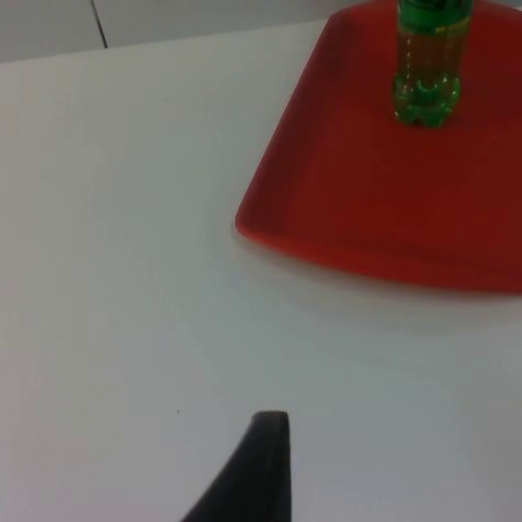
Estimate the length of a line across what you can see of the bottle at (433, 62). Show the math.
Real span ~ 5.1 cm
Endpoints: (399, 60), (459, 64)
Span in pixels = sqrt((459 - 399)**2 + (64 - 60)**2) = 60 px
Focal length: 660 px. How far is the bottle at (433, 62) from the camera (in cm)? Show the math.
Depth = focal length * real span / span in pixels = 660 * 5.1 / 60 = 56.1 cm
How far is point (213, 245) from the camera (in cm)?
53.0
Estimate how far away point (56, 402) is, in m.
0.445
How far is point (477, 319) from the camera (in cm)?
47.6
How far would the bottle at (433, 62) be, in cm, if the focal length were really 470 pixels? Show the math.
Depth = focal length * real span / span in pixels = 470 * 5.1 / 60 = 40.0 cm
